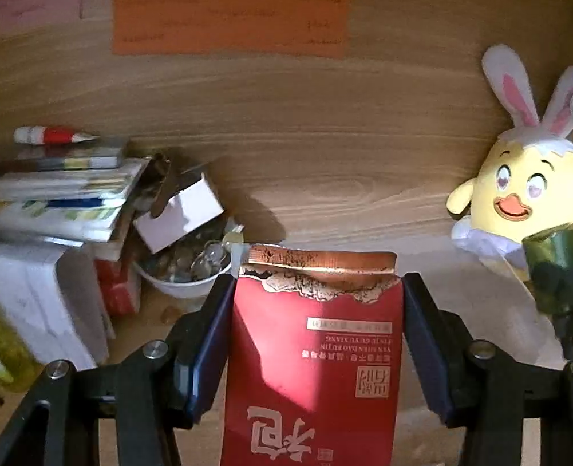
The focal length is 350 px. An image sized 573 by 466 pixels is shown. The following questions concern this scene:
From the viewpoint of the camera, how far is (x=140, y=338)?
0.292m

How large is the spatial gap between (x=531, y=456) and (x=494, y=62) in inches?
15.70

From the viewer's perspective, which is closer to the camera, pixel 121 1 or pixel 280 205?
pixel 121 1

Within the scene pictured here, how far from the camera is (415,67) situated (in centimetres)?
31.2

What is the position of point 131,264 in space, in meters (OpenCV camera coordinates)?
(-0.135, 0.030, 0.286)

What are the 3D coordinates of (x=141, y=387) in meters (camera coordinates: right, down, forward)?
(-0.033, 0.035, 0.069)

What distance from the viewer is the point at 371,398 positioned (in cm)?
9.7

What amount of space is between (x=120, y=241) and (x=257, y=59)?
0.191m

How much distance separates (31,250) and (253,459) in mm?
183

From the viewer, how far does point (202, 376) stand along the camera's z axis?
0.080 metres

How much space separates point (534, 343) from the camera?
0.245 m

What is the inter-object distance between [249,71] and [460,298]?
0.318m

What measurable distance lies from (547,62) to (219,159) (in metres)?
0.427

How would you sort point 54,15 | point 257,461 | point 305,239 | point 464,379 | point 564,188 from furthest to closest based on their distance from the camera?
point 305,239
point 564,188
point 54,15
point 257,461
point 464,379

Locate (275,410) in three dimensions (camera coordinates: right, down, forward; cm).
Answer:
(-0.4, 5.4, 9.8)

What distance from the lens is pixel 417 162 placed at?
1.279 feet

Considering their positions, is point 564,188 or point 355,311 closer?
point 355,311

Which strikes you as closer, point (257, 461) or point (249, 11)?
point (257, 461)

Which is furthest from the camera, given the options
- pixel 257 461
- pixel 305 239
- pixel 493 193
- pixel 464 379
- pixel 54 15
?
pixel 305 239

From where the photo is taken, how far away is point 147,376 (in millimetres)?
73

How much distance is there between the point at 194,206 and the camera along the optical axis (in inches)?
10.98

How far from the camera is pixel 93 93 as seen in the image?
26.3 cm

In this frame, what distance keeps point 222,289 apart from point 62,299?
149 mm
